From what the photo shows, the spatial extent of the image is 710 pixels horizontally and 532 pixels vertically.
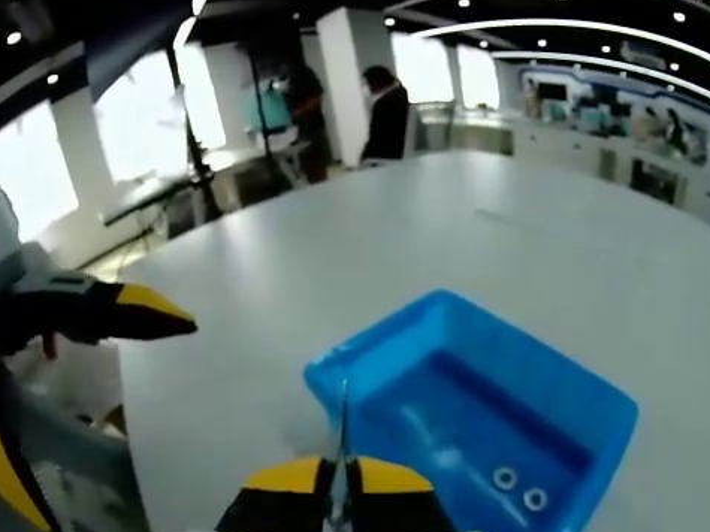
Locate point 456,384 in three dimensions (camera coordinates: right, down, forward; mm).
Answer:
(75, 84, 210)

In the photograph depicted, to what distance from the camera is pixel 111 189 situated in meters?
3.03

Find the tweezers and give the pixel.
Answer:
(341, 420)

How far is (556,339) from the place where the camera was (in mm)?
236

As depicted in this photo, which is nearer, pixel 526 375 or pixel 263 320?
pixel 526 375

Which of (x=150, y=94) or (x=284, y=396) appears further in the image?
(x=150, y=94)

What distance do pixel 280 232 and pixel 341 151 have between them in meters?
4.09

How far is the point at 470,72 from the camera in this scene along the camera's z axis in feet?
15.79

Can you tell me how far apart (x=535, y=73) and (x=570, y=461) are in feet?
21.04

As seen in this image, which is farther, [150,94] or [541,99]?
[541,99]

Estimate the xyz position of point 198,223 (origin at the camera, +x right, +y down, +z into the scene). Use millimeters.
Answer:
(-1113, -329, 2069)

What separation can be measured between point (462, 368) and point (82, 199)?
443.3cm

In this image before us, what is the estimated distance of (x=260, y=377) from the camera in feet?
0.80

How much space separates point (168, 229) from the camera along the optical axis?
1978mm

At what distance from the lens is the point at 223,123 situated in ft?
11.97

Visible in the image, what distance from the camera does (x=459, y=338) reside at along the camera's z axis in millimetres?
222

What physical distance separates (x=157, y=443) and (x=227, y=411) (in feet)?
0.22

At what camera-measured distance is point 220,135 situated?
3679mm
